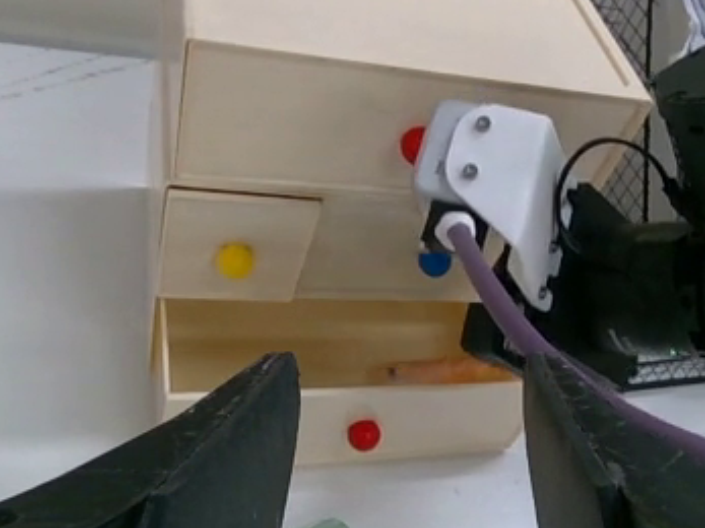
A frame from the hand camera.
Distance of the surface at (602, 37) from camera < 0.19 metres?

No.

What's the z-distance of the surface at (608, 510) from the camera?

7.4 centimetres.

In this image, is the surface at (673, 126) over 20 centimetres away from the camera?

Yes.

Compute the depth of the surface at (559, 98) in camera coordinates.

37.8 centimetres.

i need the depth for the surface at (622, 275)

30.3 centimetres.

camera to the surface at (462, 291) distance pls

48.1 centimetres.

